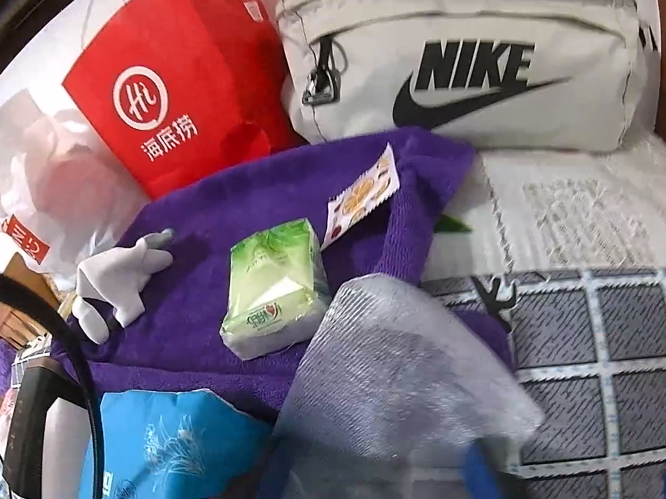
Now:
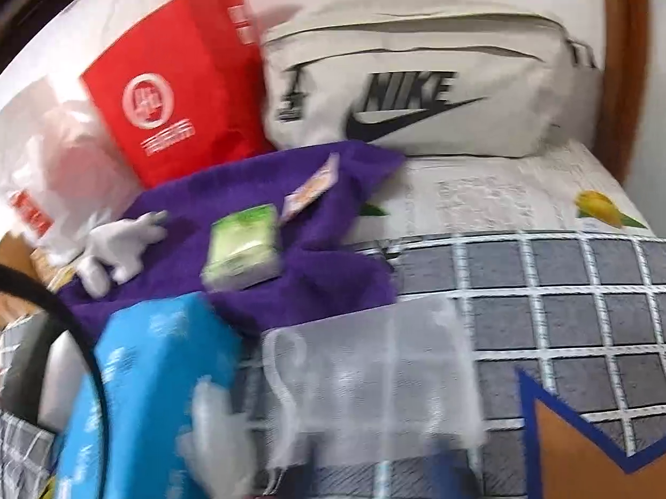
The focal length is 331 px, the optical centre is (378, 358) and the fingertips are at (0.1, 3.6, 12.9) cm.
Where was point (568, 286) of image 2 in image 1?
out of view
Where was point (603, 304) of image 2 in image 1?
out of view
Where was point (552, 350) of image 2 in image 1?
out of view
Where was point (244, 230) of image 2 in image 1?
[273, 263]
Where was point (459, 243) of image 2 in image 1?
[592, 289]
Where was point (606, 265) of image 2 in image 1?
out of view
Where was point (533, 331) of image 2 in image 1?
out of view
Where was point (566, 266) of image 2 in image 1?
out of view
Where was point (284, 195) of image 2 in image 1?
[326, 202]
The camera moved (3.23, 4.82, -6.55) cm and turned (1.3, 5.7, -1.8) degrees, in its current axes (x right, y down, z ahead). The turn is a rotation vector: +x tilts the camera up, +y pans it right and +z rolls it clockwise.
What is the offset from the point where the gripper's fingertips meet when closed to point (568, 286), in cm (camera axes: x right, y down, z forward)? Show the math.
Same point in image 1: out of view, so can't triangulate
Depth by eye ≈ 17.4 cm
Right of the camera ≈ 11.6 cm
Down from the camera ≈ -4.4 cm
From the fingertips = (right, down, depth) - fingertips = (11.6, -4.4, 17.4) - (0.1, 3.6, 12.9) = (11.5, -8.0, 4.5) cm
Would the fingertips close on that exact spot? no
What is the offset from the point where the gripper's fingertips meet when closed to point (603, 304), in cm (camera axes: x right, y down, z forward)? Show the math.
Same point in image 1: out of view, so can't triangulate
Depth by eye ≈ 16.6 cm
Right of the camera ≈ 13.7 cm
Down from the camera ≈ -3.3 cm
From the fingertips = (right, down, depth) - fingertips = (13.7, -3.3, 16.6) - (0.1, 3.6, 12.9) = (13.6, -6.9, 3.7) cm
Would the fingertips close on that exact spot? no
